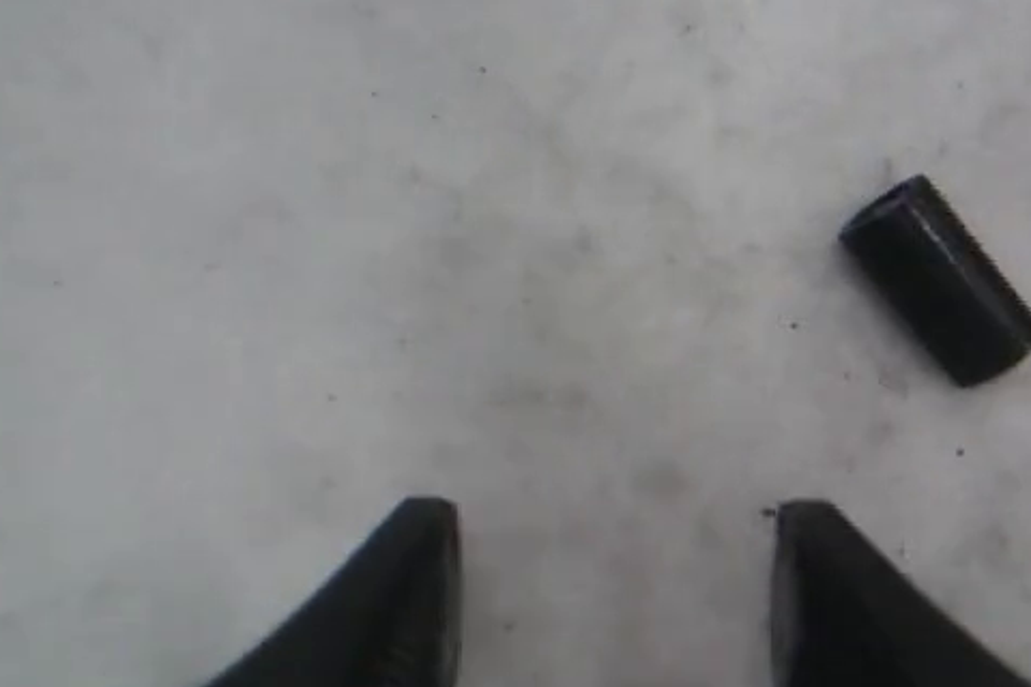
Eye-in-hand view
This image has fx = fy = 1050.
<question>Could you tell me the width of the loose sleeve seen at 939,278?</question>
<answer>1.8cm</answer>
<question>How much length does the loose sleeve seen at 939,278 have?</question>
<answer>3.6cm</answer>
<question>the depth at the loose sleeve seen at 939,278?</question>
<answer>17.5cm</answer>
